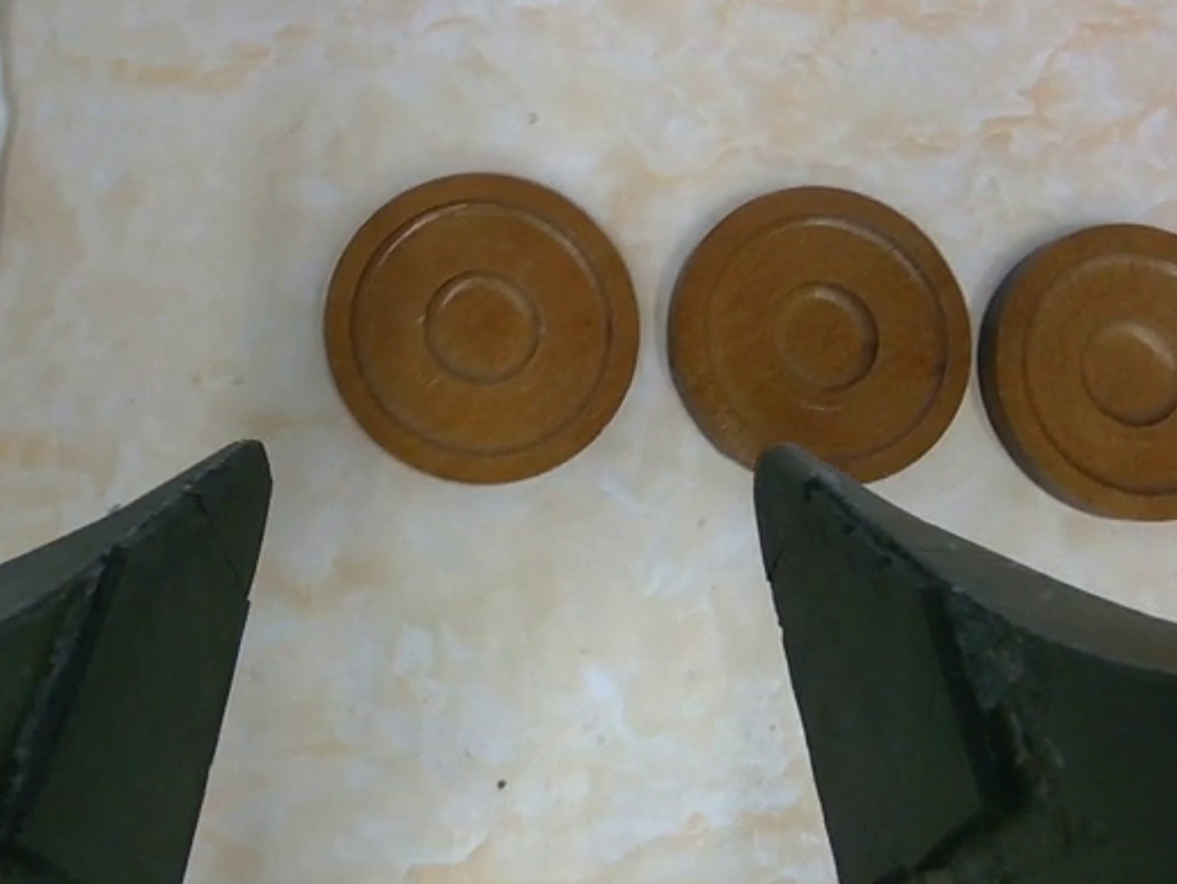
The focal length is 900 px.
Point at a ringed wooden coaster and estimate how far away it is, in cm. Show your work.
Pixel: (1102, 351)
Edge pixels: (1103, 227), (1103, 514)
Size in the image = 514 − 227 = 287 px
True size ≈ 10.5 cm
Depth = focal length × true size / size in the image = 900 × 10.5 / 287 = 32.9 cm
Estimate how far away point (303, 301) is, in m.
0.32
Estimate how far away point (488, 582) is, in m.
0.31
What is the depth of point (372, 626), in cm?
30.2
